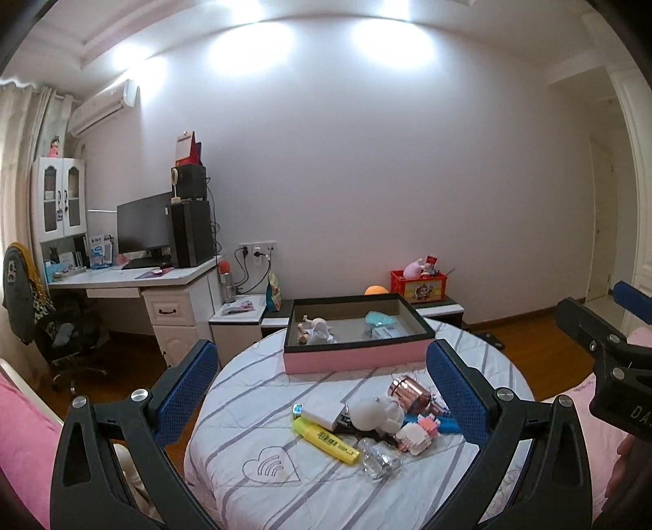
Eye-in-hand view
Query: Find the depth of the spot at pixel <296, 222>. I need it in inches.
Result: 60.8 inches
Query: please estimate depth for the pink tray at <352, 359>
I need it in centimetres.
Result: 42.0 centimetres
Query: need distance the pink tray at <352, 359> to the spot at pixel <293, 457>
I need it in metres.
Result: 0.210 metres
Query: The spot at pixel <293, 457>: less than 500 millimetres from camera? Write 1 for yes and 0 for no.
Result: 1
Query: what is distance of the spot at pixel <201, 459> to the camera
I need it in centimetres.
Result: 22.9 centimetres
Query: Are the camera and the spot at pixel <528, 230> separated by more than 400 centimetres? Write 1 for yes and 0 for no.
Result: 0
